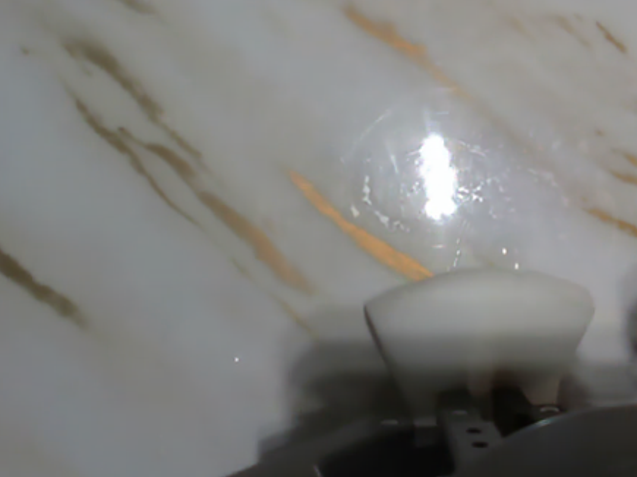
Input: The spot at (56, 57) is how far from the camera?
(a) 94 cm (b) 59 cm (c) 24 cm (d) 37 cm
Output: (c) 24 cm
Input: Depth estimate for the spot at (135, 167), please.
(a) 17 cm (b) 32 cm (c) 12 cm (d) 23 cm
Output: (d) 23 cm
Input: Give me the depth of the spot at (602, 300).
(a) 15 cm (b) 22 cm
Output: (b) 22 cm
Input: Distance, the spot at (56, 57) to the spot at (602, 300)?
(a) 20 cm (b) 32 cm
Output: (a) 20 cm
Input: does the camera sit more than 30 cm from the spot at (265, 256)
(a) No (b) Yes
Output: (a) No
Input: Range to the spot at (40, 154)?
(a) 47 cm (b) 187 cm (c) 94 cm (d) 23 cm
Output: (d) 23 cm
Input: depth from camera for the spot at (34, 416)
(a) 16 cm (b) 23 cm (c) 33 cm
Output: (b) 23 cm
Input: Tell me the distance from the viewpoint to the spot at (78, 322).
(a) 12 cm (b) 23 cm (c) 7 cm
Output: (b) 23 cm
